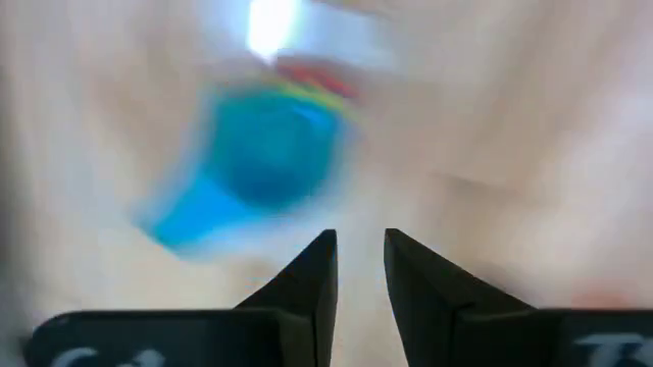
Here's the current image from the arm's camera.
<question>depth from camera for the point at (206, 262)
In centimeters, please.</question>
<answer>Roughly 28.2cm</answer>
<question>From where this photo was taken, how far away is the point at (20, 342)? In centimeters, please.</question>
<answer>Roughly 32.4cm</answer>
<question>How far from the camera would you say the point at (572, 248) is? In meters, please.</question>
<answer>Roughly 0.266m</answer>
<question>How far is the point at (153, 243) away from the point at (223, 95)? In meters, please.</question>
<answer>Roughly 0.143m</answer>
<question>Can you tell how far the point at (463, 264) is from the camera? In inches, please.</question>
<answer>Roughly 10.9in</answer>
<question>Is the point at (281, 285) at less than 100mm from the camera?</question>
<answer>Yep</answer>
